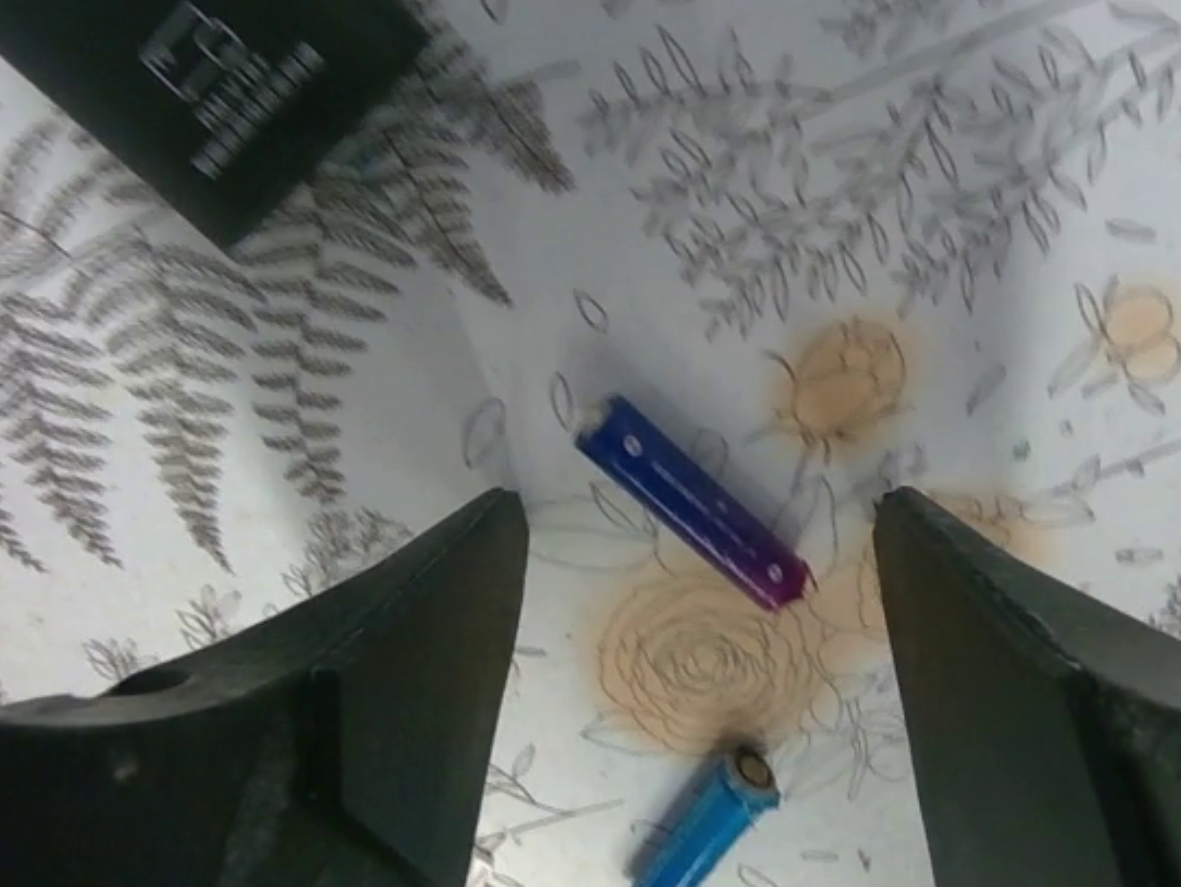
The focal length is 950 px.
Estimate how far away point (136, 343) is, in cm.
13.8
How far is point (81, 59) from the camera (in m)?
0.109
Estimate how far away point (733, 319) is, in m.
0.139
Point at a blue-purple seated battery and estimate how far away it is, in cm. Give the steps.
Position in the image: (622, 439)
Opposite edges: (590, 412), (794, 598)
Size in pixels = sqrt((794 - 590)^2 + (598 - 412)^2) = 276 px
Actual size ≈ 4.4 cm
Distance from the camera = focal length * actual size / size in pixels = 950 * 4.4 / 276 = 15.1 cm
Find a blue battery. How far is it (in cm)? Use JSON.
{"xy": [737, 796], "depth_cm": 16.6}
